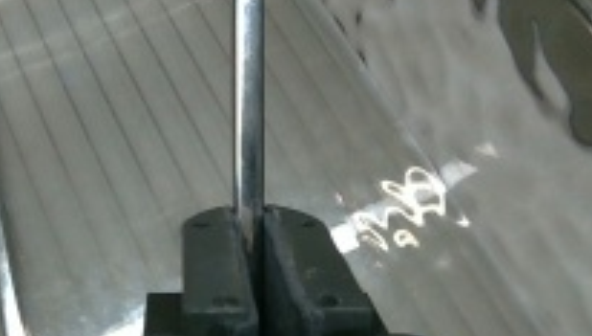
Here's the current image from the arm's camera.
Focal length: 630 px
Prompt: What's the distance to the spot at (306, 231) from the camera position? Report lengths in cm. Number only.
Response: 9.7

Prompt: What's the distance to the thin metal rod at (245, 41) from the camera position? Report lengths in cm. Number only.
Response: 9.7

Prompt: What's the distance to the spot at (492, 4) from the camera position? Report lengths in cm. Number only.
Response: 15.0

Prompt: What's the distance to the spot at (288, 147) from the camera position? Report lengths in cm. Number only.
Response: 19.2

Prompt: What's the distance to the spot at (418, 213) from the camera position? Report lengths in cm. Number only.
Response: 18.9

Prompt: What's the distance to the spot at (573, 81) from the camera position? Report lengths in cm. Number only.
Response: 13.9

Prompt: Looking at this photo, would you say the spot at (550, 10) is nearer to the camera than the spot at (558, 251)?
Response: Yes

